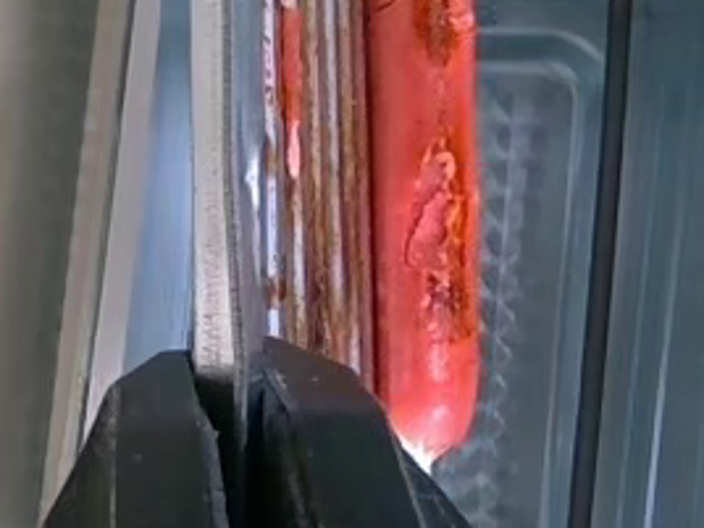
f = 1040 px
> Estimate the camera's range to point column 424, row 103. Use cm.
14.7cm
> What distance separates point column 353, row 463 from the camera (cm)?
7.1cm
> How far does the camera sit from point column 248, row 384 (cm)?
8.0cm
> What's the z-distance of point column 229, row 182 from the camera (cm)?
8.0cm
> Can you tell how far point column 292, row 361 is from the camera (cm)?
8.4cm
